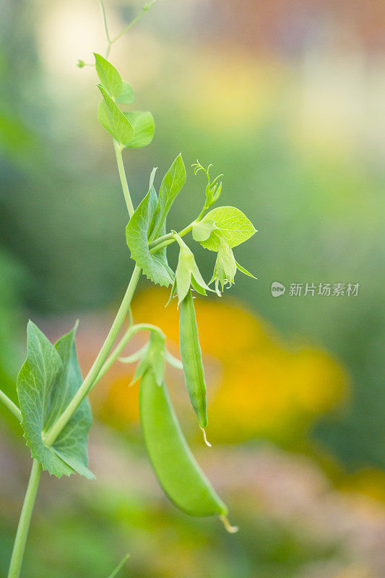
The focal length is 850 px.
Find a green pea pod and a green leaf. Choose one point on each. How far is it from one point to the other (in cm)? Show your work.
Green pea pod: pixel (174, 454), depth ≈ 31.4 cm
Green leaf: pixel (50, 401), depth ≈ 30.5 cm
Difference across the image ≈ 4.9 cm
Depth difference = 31.4 - 30.5 = 0.9 cm
Straight-line distance = √(difference across the image² + depth difference²) = √(4.9² + 0.9²) = 5.0 cm
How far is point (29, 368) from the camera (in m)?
0.283
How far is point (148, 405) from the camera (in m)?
0.317
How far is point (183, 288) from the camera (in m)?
0.265
